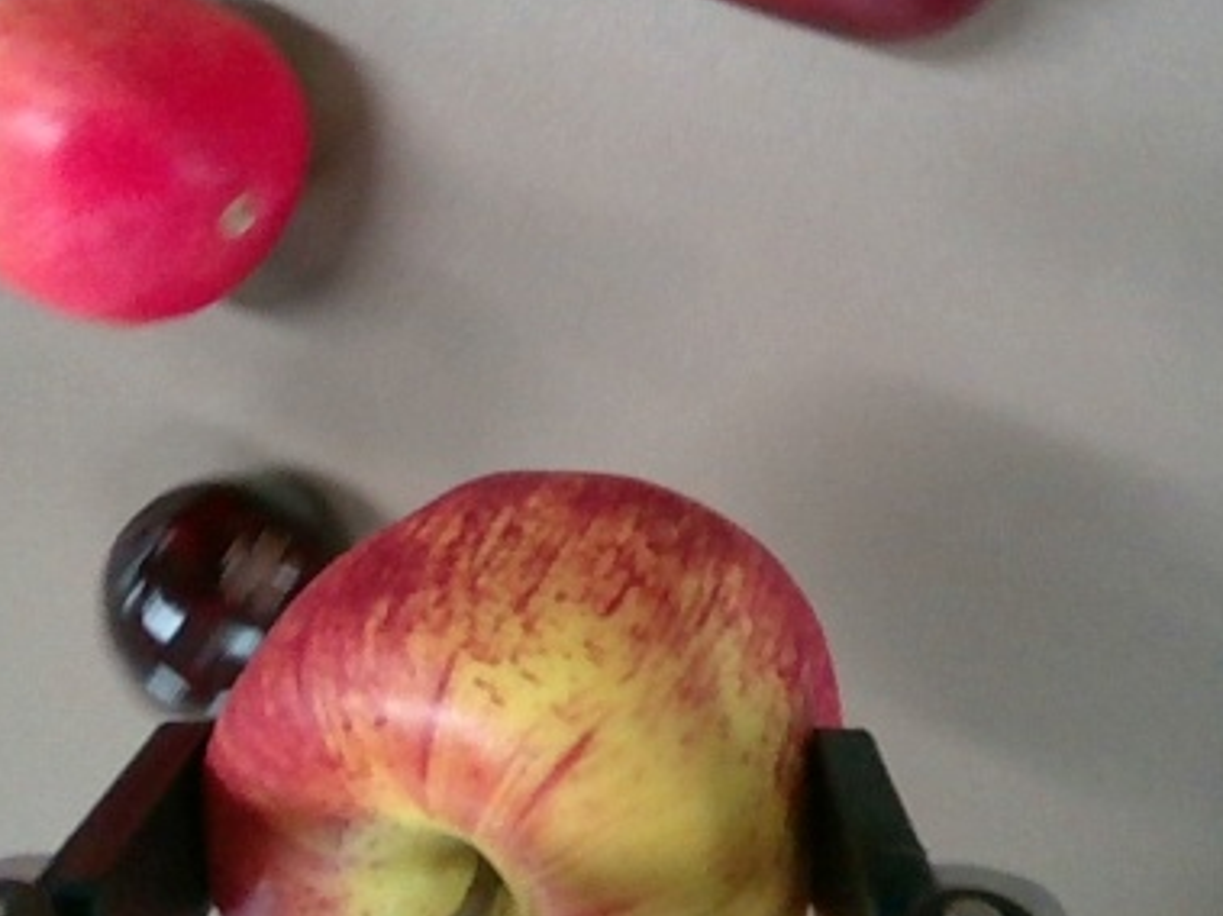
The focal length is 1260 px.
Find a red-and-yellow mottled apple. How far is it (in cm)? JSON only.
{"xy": [521, 801], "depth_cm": 12.1}
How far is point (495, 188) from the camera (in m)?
0.29
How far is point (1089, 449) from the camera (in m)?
0.27
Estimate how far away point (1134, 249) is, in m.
0.25
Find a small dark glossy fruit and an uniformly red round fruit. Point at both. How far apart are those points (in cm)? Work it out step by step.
Small dark glossy fruit: at (201, 588), depth ≈ 28.4 cm
Uniformly red round fruit: at (114, 143), depth ≈ 24.2 cm
Difference in the image plane ≈ 9.5 cm
Depth difference = 28.4 − 24.2 = 4.2 cm
Total distance = √(difference in the image plane² + depth difference²) = √(9.5² + 4.2²) = 10.4 cm
